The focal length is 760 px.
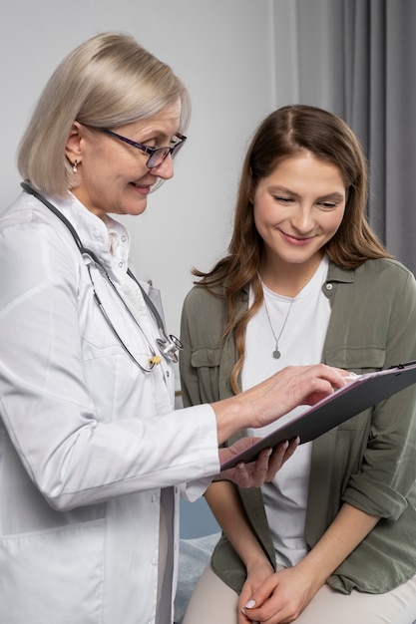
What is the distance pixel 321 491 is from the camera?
1.51 meters

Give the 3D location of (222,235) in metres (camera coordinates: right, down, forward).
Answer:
(0.08, -0.38, 3.79)

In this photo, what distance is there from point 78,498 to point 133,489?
0.25 ft

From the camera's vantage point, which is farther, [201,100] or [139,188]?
[201,100]

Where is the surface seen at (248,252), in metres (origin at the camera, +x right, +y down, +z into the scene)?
(0.09, -0.13, 1.69)

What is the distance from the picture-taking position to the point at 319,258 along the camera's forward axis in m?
1.65

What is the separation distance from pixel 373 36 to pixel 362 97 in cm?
27

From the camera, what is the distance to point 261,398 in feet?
3.60

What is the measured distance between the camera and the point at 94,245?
1192 millimetres

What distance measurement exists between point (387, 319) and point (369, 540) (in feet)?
1.46

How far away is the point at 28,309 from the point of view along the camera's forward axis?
102 cm

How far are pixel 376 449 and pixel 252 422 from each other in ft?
1.75

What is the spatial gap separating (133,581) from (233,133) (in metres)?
2.96

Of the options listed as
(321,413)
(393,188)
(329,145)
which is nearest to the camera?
(321,413)

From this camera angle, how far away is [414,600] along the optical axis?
4.76ft

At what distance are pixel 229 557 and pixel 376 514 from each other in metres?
0.34

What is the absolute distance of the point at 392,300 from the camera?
1.53m

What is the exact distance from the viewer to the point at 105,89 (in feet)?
3.71

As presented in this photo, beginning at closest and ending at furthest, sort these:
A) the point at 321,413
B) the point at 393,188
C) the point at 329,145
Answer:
the point at 321,413 < the point at 329,145 < the point at 393,188

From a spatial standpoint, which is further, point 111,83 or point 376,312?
point 376,312

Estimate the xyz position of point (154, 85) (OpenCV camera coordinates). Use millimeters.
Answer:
(-83, -349, 1161)

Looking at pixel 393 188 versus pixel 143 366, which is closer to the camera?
pixel 143 366

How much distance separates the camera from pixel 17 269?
3.42 feet
